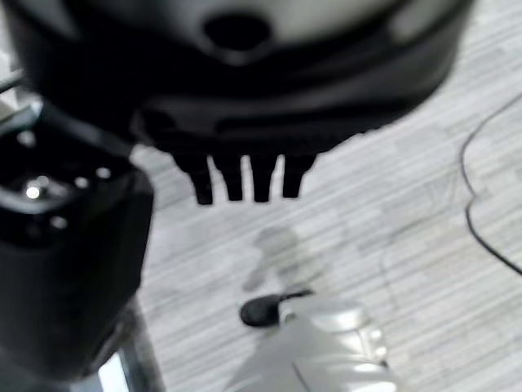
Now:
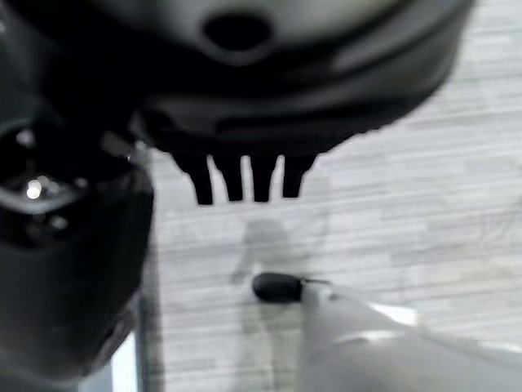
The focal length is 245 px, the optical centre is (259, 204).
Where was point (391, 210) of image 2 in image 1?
[346, 204]
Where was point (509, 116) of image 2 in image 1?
hidden
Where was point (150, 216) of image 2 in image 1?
on the gripper
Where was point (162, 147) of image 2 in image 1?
on the gripper
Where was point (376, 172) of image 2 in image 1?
[322, 175]
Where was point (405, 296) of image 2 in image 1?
[384, 280]
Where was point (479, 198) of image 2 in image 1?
[418, 169]
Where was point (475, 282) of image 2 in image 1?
[442, 246]
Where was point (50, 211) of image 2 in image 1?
on the gripper
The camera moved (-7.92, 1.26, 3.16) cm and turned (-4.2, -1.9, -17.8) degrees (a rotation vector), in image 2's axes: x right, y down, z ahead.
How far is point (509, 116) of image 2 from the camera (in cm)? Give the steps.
Match in image 1: hidden, so can't triangulate
Depth ~ 58.5 cm
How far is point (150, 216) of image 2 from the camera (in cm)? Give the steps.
Match in image 1: it moves with the camera, so can't triangulate
Depth ~ 8.8 cm
